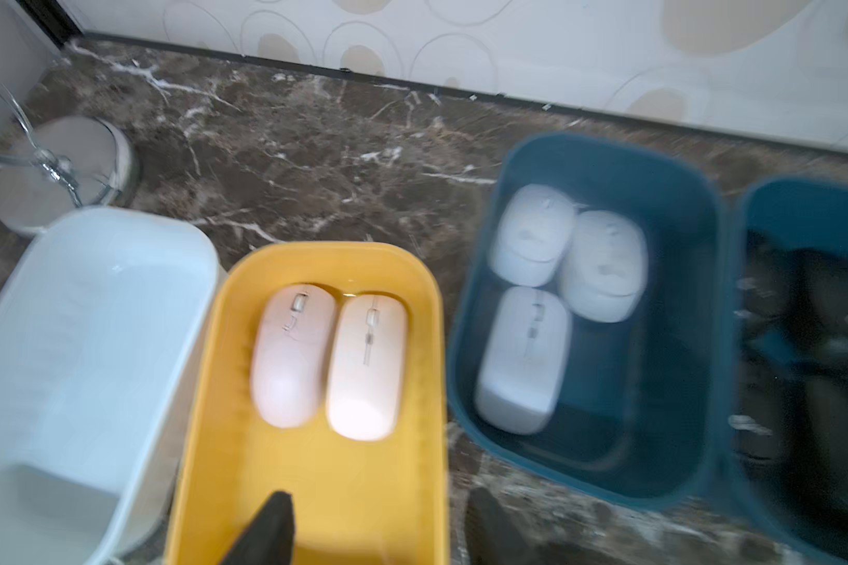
Query: Which side edge of the image is the white storage box seen at (34, 483) close to, left or right?
Result: left
Query: If only the right half of the picture were kept, would the white storage box seen at (34, 483) be cropped out?
Result: yes
